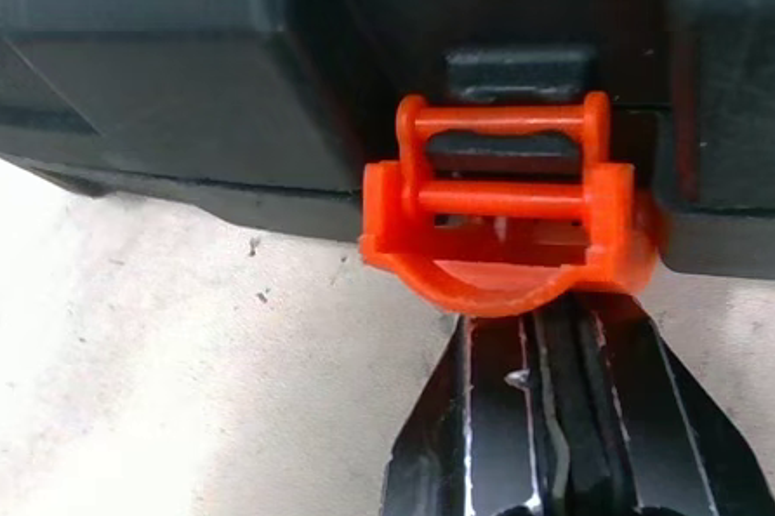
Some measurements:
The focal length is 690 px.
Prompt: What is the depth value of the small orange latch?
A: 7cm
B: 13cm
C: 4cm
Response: A

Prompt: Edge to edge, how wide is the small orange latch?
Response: 2cm.

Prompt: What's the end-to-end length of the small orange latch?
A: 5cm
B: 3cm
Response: B

